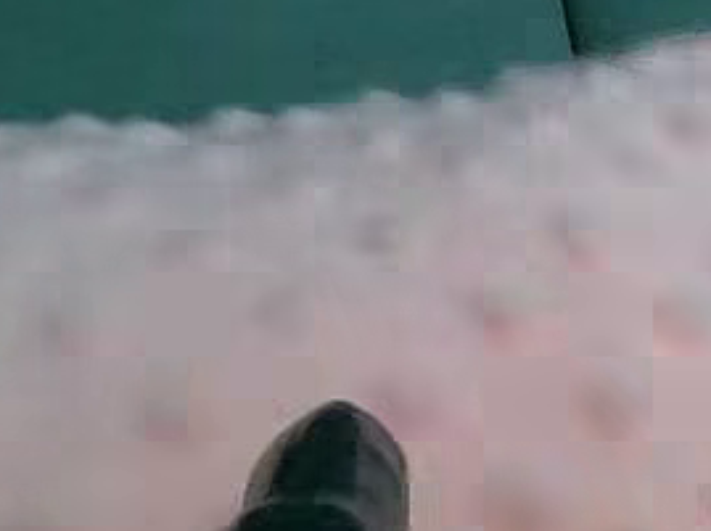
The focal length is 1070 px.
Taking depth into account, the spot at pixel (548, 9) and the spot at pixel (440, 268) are 20.5 centimetres apart.
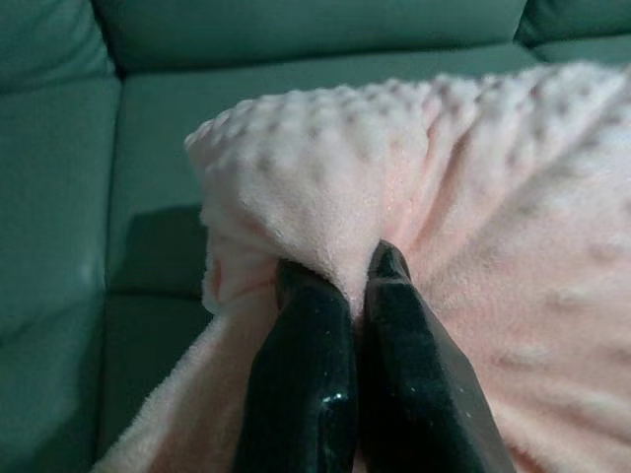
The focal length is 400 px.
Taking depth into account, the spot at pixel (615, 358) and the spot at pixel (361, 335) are 6.8 centimetres apart.
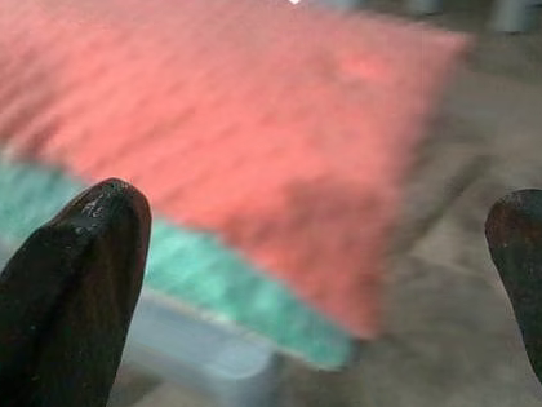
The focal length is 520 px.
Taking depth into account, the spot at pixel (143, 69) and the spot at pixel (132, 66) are 0.9 centimetres apart.
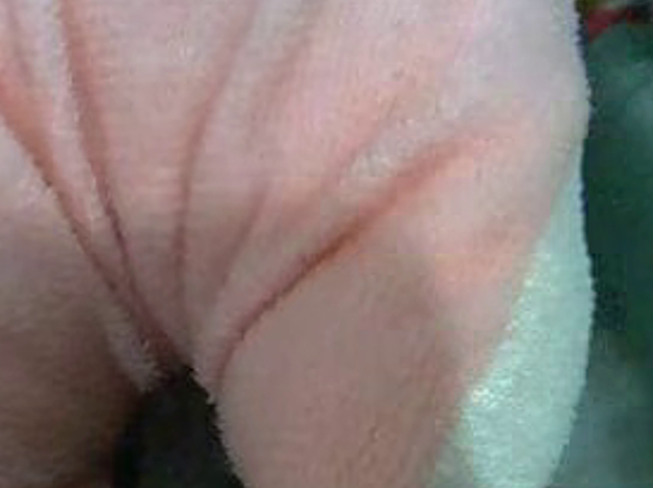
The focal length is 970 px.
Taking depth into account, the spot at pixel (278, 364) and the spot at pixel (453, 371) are 1.3 centimetres apart.
